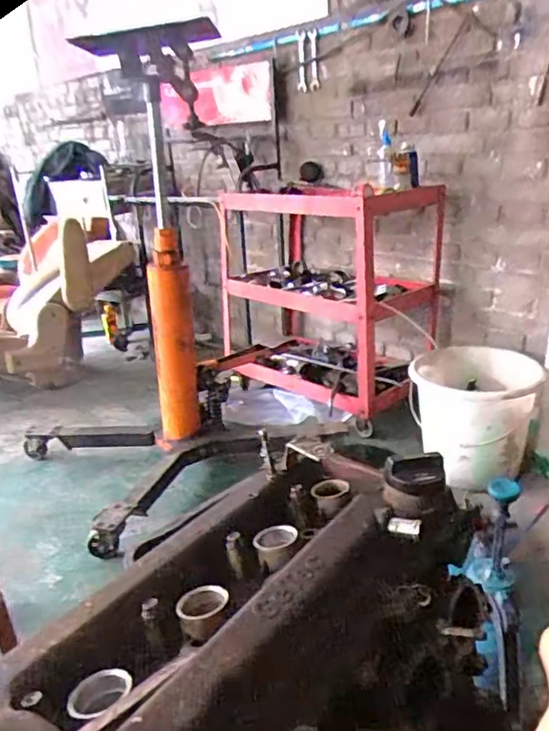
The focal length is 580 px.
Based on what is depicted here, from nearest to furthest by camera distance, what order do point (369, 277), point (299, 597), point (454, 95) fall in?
point (299, 597)
point (369, 277)
point (454, 95)

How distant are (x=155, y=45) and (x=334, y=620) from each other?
1.534 metres

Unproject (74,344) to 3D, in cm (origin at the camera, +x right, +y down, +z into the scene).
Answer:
(-92.4, -9.7, 266.5)

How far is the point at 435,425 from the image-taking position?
1.639 metres

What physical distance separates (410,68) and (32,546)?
2331mm

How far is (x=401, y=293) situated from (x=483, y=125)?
0.658 meters

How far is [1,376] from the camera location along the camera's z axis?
2.317 meters

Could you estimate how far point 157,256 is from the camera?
161.6 cm

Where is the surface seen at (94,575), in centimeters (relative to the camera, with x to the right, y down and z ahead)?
(-43.0, 50.1, 137.6)

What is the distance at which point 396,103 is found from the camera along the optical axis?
8.151ft

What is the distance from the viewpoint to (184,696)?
0.312 metres

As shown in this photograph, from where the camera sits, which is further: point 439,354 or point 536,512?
point 439,354

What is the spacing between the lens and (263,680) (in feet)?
1.116

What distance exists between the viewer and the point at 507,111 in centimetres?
198.7

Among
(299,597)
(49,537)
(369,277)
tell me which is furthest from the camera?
(369,277)

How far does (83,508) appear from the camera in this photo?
1613 mm

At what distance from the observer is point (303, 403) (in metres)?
2.236

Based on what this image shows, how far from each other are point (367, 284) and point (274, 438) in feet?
2.088

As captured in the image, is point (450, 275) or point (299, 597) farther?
point (450, 275)

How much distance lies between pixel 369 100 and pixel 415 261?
2.589 ft

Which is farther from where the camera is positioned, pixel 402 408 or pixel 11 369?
pixel 11 369

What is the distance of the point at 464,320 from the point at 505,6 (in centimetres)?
109.7

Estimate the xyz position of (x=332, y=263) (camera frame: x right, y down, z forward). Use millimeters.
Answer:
(287, -511, 2876)
